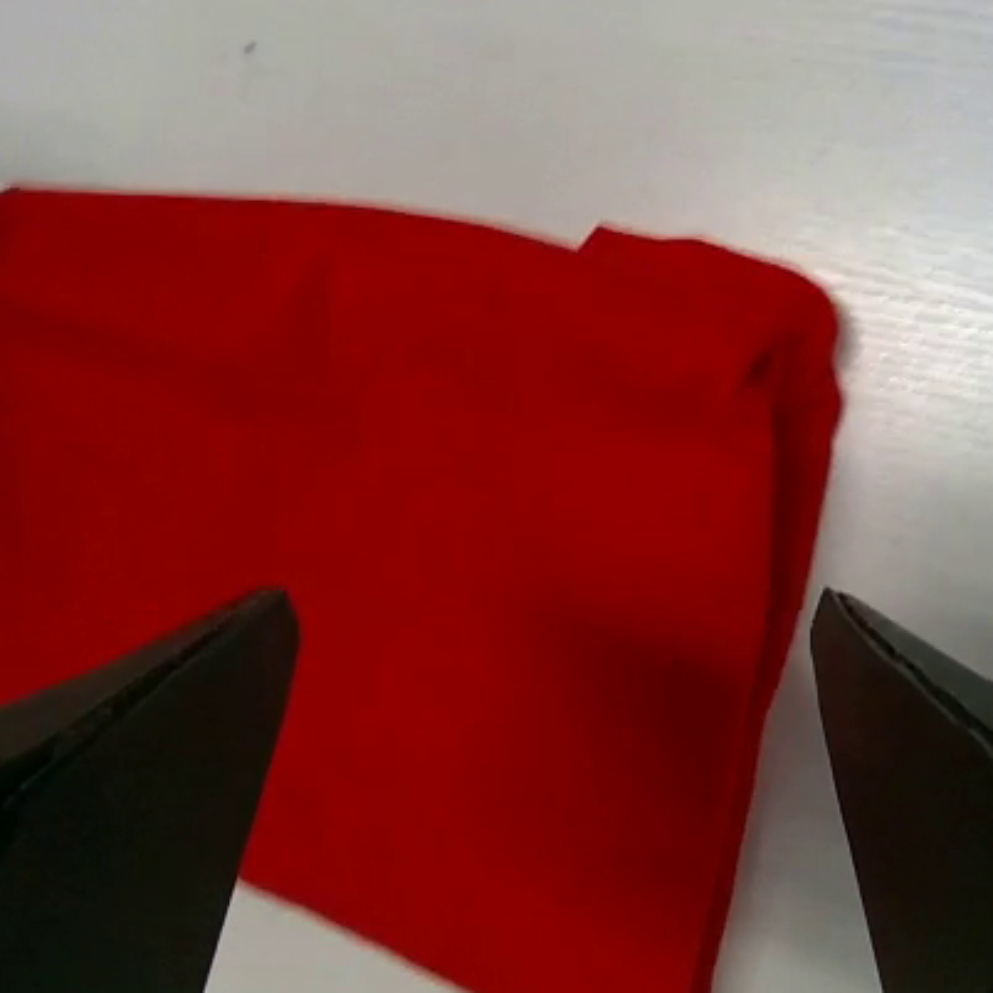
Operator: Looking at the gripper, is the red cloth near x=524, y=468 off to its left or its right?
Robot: Left, I think.
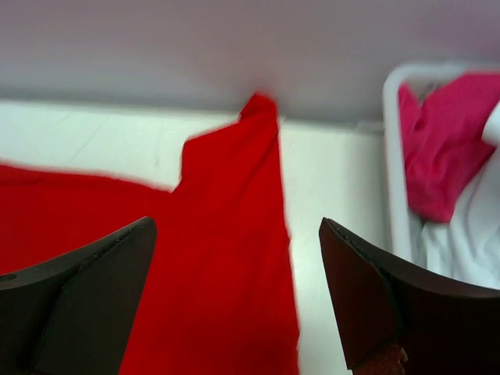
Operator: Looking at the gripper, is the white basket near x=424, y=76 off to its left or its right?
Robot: Right, I think.
